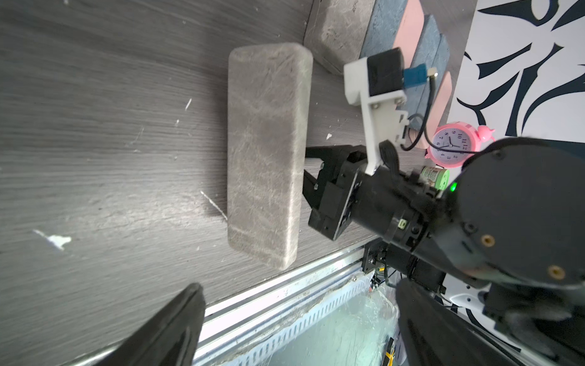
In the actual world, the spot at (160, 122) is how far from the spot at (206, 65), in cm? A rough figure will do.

About 6 cm, straight-line.

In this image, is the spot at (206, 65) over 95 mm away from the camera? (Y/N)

Y

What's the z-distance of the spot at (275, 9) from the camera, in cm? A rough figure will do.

20 cm or so.

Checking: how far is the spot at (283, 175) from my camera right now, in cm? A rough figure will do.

Its depth is about 16 cm.

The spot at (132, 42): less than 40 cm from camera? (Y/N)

Y

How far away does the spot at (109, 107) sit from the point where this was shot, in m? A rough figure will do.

It's about 0.15 m away.

